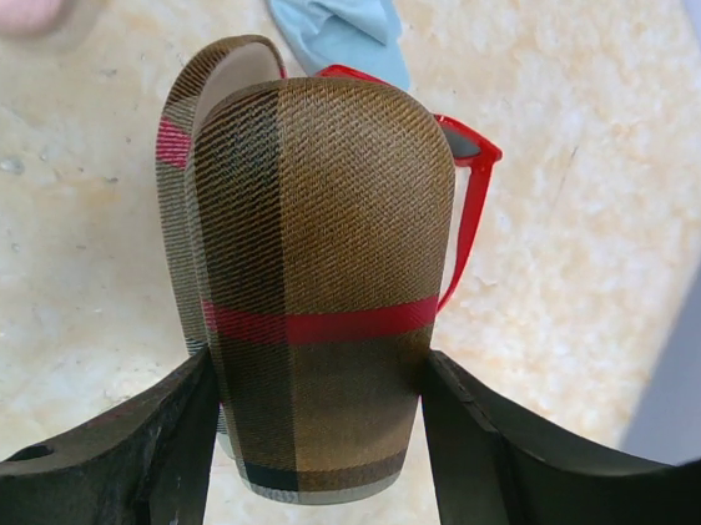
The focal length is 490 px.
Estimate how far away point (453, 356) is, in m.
0.390
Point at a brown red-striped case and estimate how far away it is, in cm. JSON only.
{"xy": [316, 236], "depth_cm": 10.2}
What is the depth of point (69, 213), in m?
0.243
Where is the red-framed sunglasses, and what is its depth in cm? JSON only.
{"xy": [475, 200], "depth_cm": 34.8}
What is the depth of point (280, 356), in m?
0.118
